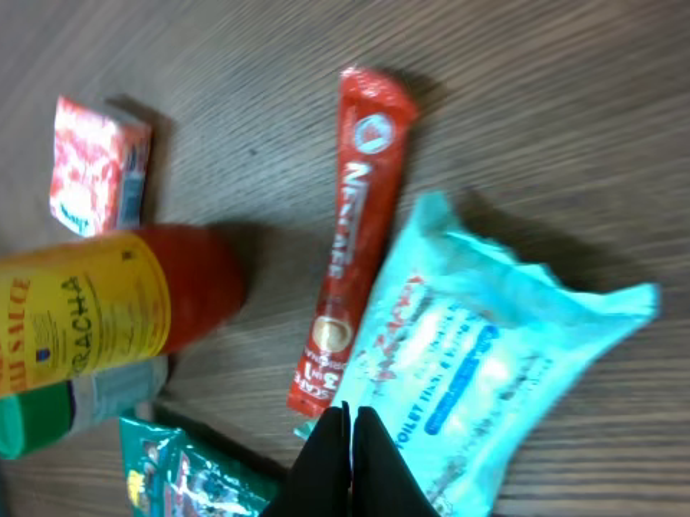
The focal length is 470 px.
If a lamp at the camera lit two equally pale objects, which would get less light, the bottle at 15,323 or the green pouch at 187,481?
the green pouch
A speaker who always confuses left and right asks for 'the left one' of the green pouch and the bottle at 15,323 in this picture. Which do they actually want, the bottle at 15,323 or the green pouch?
the green pouch
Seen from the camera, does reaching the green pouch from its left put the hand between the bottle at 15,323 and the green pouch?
yes
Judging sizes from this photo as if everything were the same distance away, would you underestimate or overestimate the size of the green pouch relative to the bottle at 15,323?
underestimate
